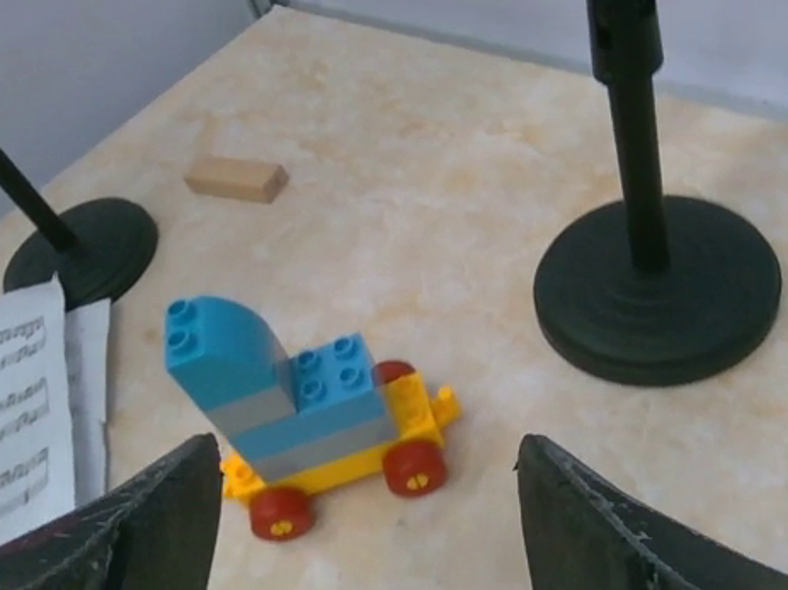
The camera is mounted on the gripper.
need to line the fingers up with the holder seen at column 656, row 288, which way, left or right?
Right, no doubt.
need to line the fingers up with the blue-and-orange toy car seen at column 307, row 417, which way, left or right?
Left, no doubt.
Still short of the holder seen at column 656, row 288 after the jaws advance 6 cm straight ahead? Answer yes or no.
yes
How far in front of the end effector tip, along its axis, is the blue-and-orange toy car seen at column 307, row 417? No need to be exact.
Around 9 cm to go.
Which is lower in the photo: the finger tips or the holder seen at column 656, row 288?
The finger tips are lower in the photo.
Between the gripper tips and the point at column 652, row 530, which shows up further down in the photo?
In the photo, the point at column 652, row 530 appears further down.
